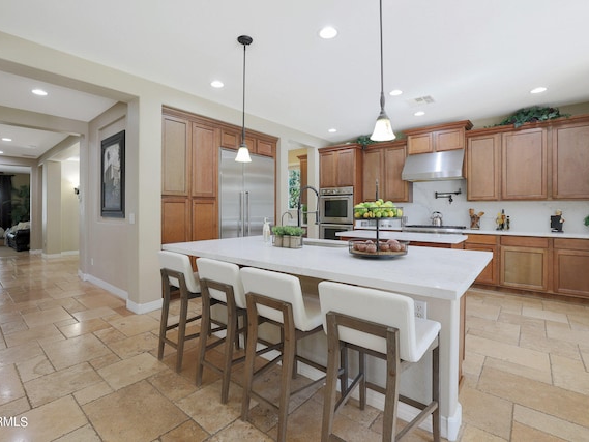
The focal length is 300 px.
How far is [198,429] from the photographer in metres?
1.65

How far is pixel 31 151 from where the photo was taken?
6.73 metres

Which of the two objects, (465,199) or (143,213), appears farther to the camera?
(465,199)

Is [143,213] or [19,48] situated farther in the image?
[143,213]

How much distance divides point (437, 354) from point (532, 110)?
4.51 m

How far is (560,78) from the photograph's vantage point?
138 inches

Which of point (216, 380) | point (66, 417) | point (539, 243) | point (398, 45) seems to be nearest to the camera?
point (66, 417)

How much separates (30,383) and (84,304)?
1867 mm

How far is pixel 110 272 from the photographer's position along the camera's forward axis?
167 inches

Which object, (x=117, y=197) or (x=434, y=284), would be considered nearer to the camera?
(x=434, y=284)

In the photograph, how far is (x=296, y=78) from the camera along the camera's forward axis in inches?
134

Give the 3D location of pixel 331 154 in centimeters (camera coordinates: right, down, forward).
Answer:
(74, -134, 611)

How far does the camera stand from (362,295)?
124 centimetres

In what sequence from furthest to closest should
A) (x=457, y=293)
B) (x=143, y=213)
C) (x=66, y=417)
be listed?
(x=143, y=213), (x=66, y=417), (x=457, y=293)

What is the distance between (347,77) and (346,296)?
289 centimetres

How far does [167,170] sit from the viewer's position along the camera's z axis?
368 centimetres

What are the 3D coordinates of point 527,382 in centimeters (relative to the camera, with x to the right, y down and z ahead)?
(163, 114, 218)

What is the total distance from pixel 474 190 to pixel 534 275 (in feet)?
4.72

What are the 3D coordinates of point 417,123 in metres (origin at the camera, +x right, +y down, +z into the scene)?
(2.12, -1.68, 5.27)

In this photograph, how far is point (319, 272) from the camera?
1.61 meters

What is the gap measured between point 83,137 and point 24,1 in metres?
3.07

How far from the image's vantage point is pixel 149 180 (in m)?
3.44

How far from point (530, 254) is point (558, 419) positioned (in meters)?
3.01
